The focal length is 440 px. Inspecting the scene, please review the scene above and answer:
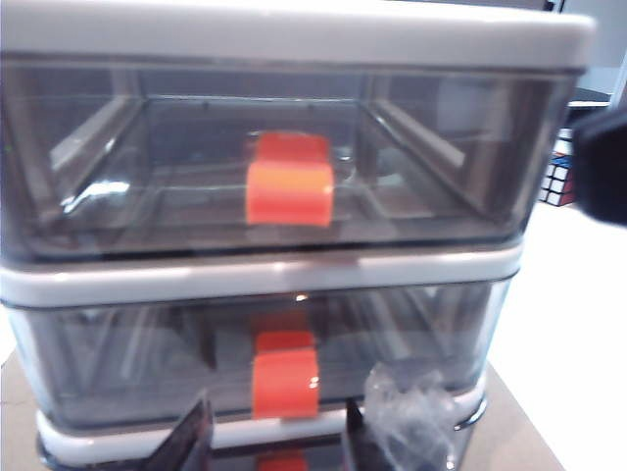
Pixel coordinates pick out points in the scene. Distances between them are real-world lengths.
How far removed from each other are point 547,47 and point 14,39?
3.94 inches

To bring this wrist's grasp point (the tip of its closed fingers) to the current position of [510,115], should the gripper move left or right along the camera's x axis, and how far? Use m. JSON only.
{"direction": "right", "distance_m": 0.053}

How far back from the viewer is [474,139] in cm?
11.0

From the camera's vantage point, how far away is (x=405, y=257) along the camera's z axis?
107 millimetres

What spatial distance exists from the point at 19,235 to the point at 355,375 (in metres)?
0.095

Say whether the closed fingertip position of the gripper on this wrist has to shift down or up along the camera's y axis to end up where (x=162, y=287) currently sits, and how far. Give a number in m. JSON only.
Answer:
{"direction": "up", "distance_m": 0.027}

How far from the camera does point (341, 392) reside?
0.135 m

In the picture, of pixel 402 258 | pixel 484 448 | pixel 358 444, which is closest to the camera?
pixel 358 444

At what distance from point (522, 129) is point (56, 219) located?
0.107m

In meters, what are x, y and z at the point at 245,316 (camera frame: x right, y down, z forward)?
(-0.020, 0.021, 0.117)

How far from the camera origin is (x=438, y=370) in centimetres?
14.0

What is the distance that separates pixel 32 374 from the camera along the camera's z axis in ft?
0.353

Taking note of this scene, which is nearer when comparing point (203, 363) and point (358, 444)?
point (358, 444)

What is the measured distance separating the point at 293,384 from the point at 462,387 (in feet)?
0.201

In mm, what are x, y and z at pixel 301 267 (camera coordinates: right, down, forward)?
(-5, 7, 101)

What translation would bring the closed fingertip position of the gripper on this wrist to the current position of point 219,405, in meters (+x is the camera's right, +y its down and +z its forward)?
(-0.019, 0.009, 0.030)

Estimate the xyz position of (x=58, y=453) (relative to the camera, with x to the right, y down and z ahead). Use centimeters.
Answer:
(-6.9, 5.7, 11.7)

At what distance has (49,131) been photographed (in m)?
0.093

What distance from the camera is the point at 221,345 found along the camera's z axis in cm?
11.9

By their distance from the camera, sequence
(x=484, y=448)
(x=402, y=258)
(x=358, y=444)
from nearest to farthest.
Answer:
(x=358, y=444)
(x=402, y=258)
(x=484, y=448)

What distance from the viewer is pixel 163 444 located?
0.263 feet

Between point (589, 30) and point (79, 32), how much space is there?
0.098m

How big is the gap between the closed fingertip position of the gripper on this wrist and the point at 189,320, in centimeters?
3.5

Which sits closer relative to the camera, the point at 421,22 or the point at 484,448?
the point at 421,22

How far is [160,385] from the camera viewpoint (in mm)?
120

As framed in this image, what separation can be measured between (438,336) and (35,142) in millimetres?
115

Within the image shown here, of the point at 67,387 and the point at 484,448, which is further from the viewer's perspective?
the point at 484,448
